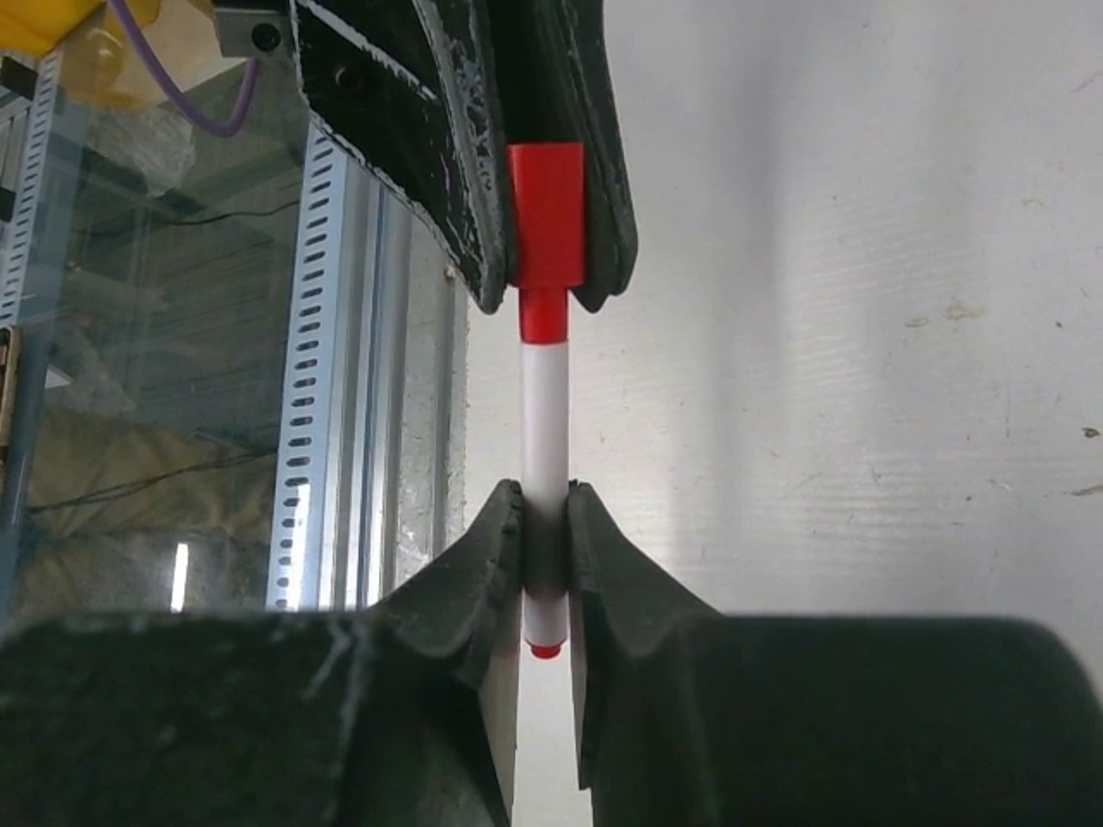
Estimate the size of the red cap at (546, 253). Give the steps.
True size ≈ 3.3 cm
Opposite edges: (546, 143), (546, 343)
Size in the image = 343 − 143 = 200 px
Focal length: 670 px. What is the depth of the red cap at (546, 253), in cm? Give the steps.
Depth = focal length × true size ÷ size in the image = 670 × 3.3 ÷ 200 = 11.1 cm
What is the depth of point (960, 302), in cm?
22.5
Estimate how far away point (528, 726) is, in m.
0.272
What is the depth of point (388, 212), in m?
0.369
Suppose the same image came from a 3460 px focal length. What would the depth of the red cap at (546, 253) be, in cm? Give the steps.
Depth = focal length × true size ÷ size in the image = 3460 × 3.3 ÷ 200 = 57.1 cm
